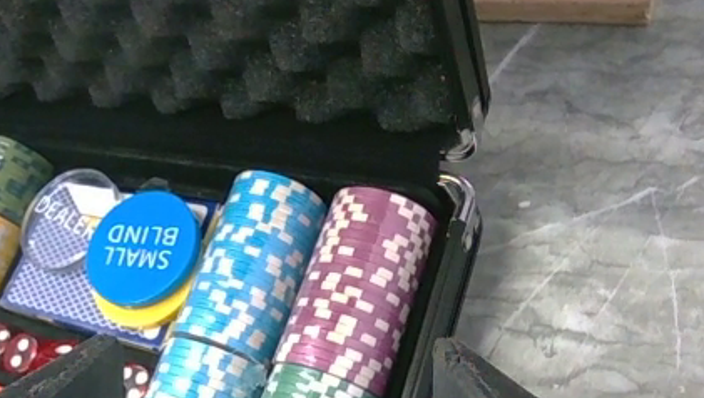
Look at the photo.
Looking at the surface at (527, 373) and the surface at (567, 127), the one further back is the surface at (567, 127).
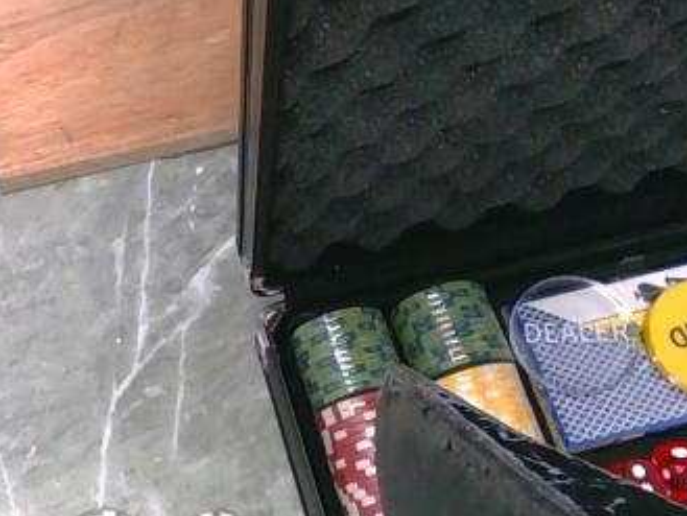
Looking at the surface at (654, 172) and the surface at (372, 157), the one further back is the surface at (654, 172).
